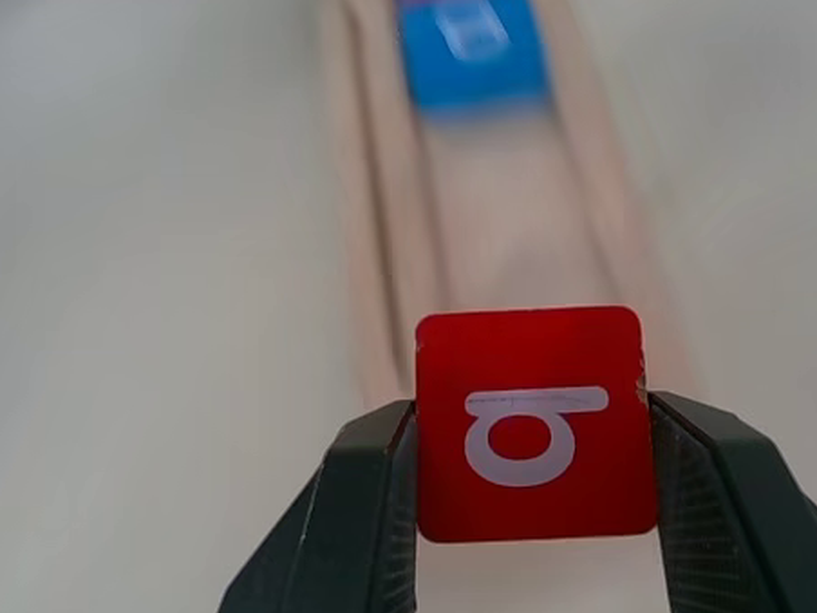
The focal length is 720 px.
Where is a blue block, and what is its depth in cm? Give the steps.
Position in the image: (474, 49)
Edge pixels: (405, 58), (539, 39)
Apparent span = sqrt((539 - 405)**2 + (58 - 39)**2) = 135 px
Actual span ~ 3.5 cm
Depth = focal length * actual span / apparent span = 720 * 3.5 / 135 = 18.7 cm
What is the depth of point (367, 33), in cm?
18.7
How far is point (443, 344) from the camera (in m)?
0.100
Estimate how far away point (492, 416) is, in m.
0.098
